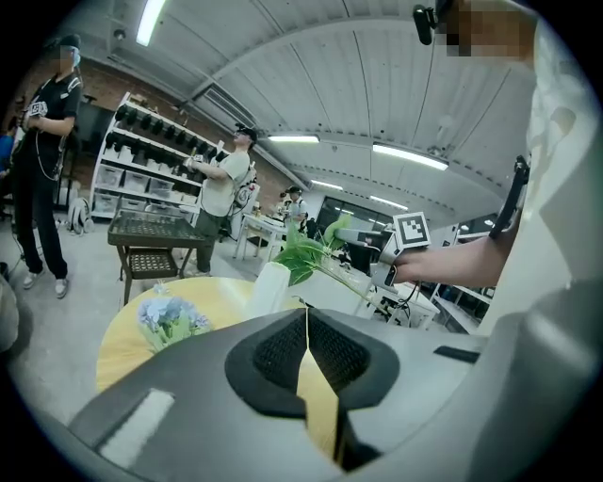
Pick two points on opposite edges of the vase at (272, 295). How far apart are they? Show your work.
Physical span ≈ 5.9 cm
Endpoints: (253, 288), (284, 300)
Span in the image = √((284 - 253)² + (300 - 288)²) = 33 px
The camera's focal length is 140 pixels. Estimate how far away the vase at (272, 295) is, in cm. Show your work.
Depth = focal length · physical span / span in the image = 140 · 5.9 / 33 = 25.0 cm
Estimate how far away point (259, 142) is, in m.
3.63
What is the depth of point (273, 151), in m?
4.07
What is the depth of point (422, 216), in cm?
22.6
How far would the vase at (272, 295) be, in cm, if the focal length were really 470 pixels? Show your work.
Depth = focal length · physical span / span in the image = 470 · 5.9 / 33 = 84.0 cm
